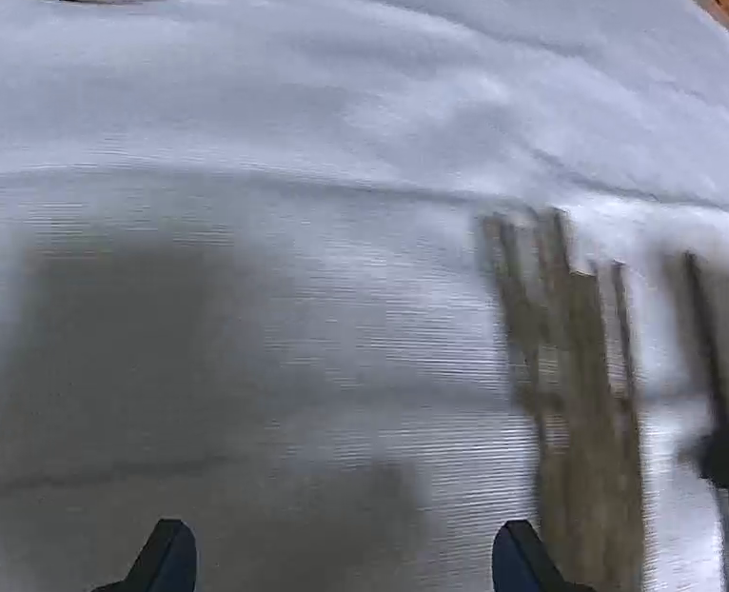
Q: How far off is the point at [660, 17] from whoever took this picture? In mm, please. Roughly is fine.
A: 393 mm.
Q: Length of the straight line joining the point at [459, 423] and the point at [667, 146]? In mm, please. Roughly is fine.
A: 225 mm.
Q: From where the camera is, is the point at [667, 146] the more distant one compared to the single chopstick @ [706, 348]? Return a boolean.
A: True
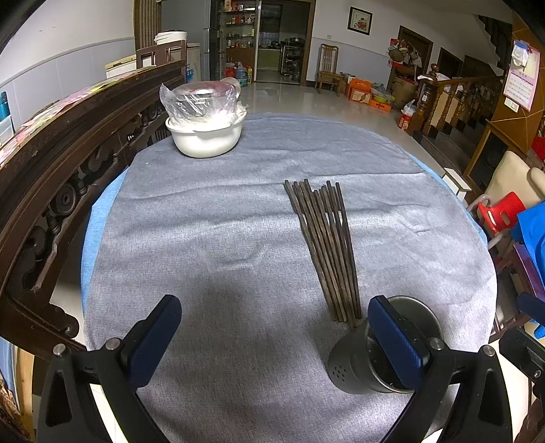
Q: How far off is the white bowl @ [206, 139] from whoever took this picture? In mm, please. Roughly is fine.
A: 433 mm.
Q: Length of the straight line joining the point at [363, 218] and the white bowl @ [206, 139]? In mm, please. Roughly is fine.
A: 355 mm.
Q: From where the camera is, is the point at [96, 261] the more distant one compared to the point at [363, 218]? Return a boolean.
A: False
